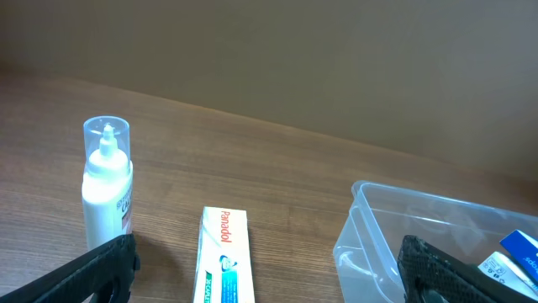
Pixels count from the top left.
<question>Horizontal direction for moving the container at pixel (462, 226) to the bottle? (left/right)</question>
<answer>left</answer>
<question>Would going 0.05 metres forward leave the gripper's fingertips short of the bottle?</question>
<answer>yes</answer>
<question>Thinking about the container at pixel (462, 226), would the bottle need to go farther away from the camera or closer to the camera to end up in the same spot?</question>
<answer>farther</answer>
